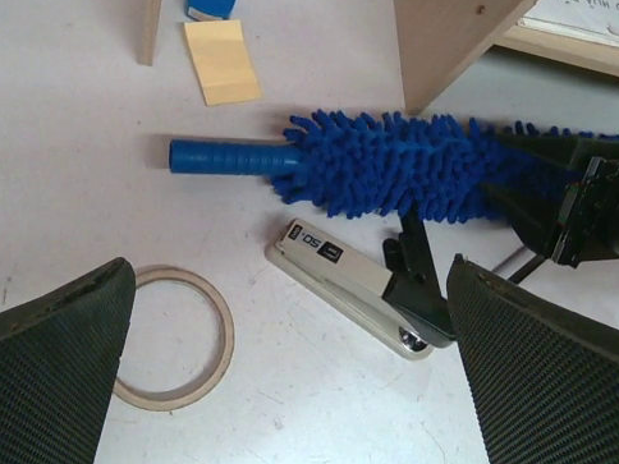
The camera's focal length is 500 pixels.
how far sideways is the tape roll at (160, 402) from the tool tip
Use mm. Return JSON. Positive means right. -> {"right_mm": -84}
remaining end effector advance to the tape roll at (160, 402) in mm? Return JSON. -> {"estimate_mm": 28}
